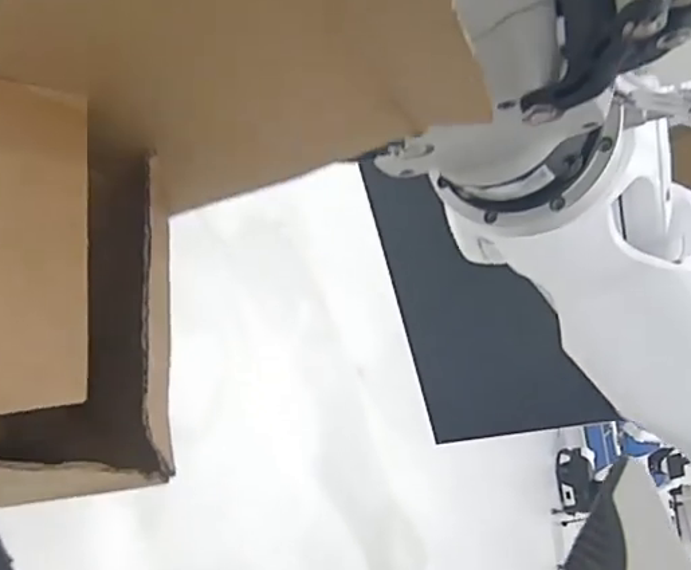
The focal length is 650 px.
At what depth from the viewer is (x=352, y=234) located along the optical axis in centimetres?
57.5

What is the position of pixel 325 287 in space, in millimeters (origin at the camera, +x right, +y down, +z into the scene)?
(-15, 3, 496)

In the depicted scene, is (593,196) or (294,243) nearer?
(593,196)

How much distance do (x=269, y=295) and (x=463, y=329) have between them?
825mm

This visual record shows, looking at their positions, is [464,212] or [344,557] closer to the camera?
[464,212]

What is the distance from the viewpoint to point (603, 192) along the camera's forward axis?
272mm

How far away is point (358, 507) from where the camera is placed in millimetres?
455

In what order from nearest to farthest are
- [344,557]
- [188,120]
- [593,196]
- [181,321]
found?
[188,120] → [593,196] → [181,321] → [344,557]

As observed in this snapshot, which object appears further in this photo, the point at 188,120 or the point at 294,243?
the point at 294,243

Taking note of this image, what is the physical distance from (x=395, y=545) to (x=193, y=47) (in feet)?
1.46

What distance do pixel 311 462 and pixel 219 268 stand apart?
0.458 feet

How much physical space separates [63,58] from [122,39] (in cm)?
1.3

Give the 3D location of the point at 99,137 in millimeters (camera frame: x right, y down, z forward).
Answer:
(-60, -36, 161)

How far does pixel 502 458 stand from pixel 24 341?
15.152ft

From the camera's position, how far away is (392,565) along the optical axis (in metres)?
0.48

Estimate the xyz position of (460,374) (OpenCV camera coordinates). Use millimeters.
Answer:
(214, 166, 1211)

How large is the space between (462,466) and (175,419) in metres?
3.37

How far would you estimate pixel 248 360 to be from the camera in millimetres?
372

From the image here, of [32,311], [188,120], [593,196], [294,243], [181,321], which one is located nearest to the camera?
[32,311]

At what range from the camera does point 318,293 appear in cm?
48.1

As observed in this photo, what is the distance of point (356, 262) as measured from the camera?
56.5 cm

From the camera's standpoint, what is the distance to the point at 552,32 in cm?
18.3

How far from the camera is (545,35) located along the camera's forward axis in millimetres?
183
